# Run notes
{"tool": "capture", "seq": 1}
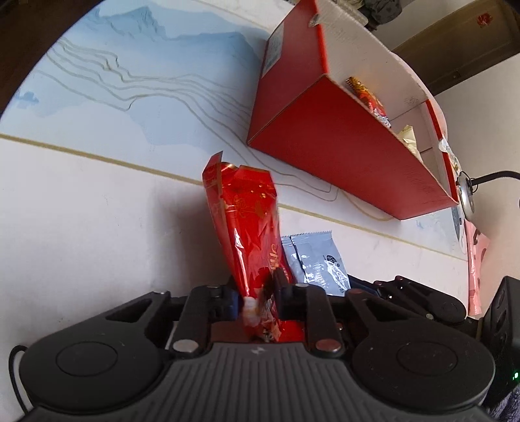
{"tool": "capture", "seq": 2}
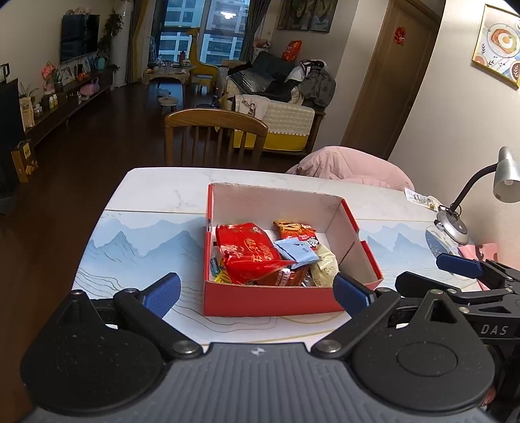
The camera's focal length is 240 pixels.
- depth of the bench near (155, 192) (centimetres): 56.4
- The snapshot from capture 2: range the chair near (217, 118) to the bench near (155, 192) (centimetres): 57.3
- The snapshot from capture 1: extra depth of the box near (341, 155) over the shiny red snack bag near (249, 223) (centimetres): 8.3
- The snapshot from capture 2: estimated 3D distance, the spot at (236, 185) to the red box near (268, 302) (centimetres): 22.5
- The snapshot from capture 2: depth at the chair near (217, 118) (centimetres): 99.4
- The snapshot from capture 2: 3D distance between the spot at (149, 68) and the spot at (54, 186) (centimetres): 242.8
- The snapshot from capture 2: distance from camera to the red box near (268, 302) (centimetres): 34.2
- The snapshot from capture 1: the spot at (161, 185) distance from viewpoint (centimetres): 17.8
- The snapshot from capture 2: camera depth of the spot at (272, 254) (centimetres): 41.6
